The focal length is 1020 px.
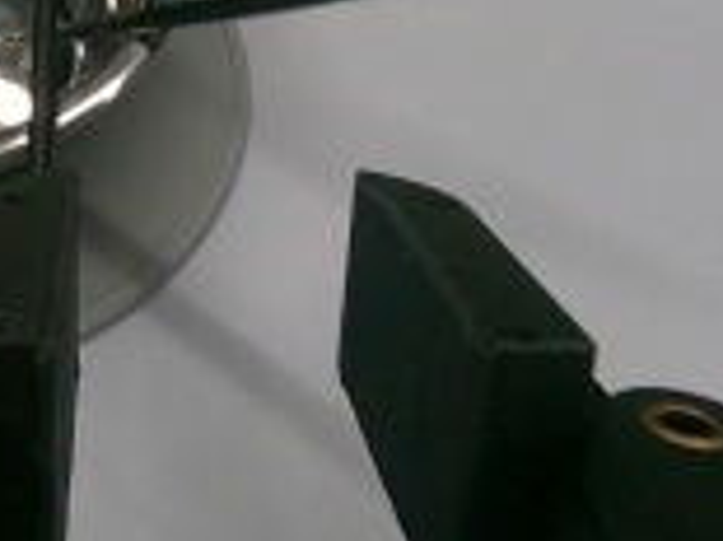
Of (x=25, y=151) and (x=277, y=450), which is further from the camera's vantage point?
(x=277, y=450)

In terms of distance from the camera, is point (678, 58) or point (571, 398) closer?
point (571, 398)

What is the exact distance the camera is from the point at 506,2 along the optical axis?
285mm

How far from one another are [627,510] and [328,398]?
0.501ft

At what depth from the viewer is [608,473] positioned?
7.3 cm

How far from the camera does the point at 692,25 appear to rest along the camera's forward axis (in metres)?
0.29

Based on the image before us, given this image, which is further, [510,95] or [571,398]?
[510,95]

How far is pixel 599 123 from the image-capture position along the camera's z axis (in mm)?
268

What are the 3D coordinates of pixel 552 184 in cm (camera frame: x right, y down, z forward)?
(4.3, -2.1, 25.6)

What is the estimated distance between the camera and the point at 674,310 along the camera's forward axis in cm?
24.4

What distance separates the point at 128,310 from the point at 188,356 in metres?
0.02

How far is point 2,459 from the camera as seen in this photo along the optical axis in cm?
7.1

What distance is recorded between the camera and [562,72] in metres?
0.27

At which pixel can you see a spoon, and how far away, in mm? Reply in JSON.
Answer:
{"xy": [226, 6], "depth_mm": 185}

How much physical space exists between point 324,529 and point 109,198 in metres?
0.09

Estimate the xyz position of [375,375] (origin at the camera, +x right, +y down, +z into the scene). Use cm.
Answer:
(0.1, 1.0, 9.7)

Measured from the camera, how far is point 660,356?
23.8 cm

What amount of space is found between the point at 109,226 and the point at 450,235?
0.493 feet
